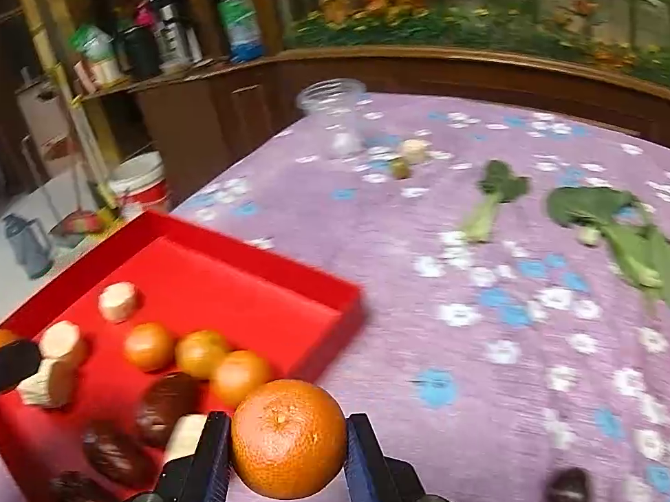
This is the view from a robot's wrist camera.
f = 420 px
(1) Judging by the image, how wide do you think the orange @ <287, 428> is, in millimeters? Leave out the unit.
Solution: 31
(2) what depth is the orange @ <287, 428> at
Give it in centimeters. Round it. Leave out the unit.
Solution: 11
